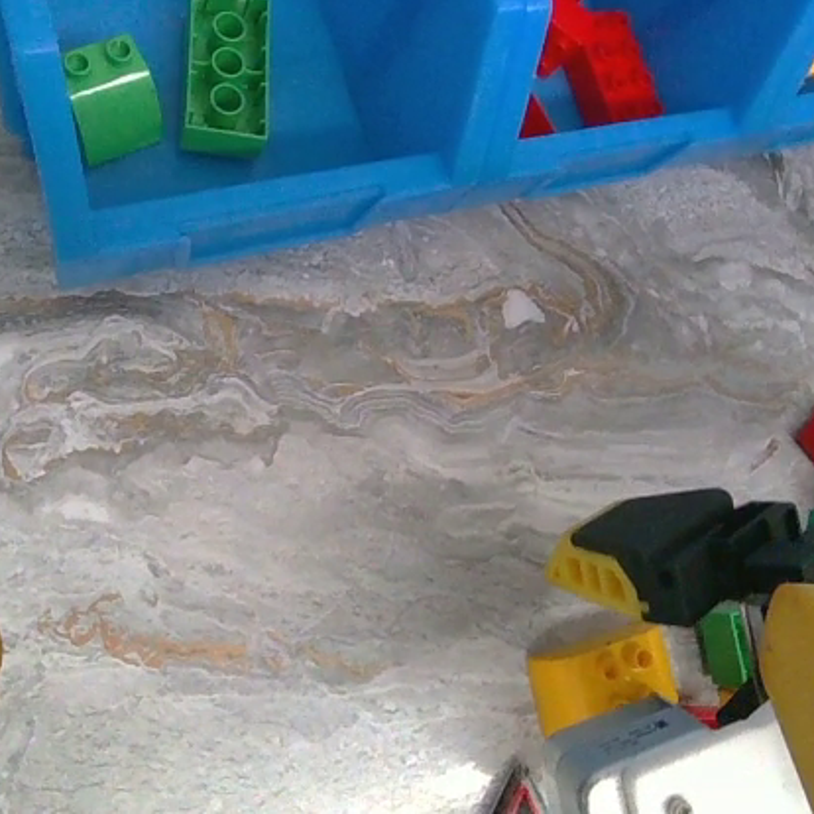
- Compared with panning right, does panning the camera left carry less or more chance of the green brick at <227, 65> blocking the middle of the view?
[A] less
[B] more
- [B] more
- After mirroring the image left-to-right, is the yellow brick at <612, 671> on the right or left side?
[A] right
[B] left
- [B] left
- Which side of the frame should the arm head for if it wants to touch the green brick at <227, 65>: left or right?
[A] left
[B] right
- [A] left
